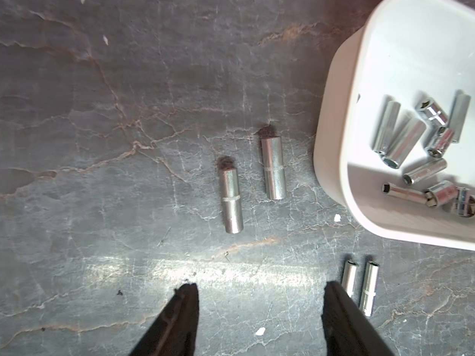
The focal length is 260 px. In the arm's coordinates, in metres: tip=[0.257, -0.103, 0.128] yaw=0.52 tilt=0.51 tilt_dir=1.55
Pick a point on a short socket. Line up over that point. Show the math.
Short socket: at (440, 142)
Spot straight below the gripper: (220, 213)
Error right in the picture ~ 0.218 m
Error up in the picture ~ 0.053 m
Picture right, in the arm's axes = (cos(yaw), sin(yaw)) = (cos(0.52), sin(0.52)) = (0.868, 0.497)
Picture up, in the arm's axes = (-sin(yaw), cos(yaw)) = (-0.497, 0.868)
Move = error right * picture right + error up * picture up = 0.218 * (0.868, 0.497) + 0.053 * (-0.497, 0.868) = (0.163, 0.154) m
Target = tip + move = (0.257, -0.103) + (0.163, 0.154) = (0.420, 0.051) m
Distance to move = sqrt(0.163**2 + 0.154**2) = 0.224 m
Lined up before moving (within 0.02 m)? 0.224 >= 0.02, so no
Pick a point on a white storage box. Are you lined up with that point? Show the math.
White storage box: at (427, 45)
Spot straight below the gripper: (220, 213)
Error right in the picture ~ 0.182 m
Error up in the picture ~ 0.133 m
Picture right, in the arm's axes = (cos(yaw), sin(yaw)) = (cos(0.52), sin(0.52)) = (0.868, 0.497)
Picture up, in the arm's axes = (-sin(yaw), cos(yaw)) = (-0.497, 0.868)
Move = error right * picture right + error up * picture up = 0.182 * (0.868, 0.497) + 0.133 * (-0.497, 0.868) = (0.092, 0.206) m
Target = tip + move = (0.257, -0.103) + (0.092, 0.206) = (0.349, 0.103) m
Distance to move = sqrt(0.092**2 + 0.206**2) = 0.226 m
Lined up (within 0.02 m)? 0.226 >= 0.02, so no
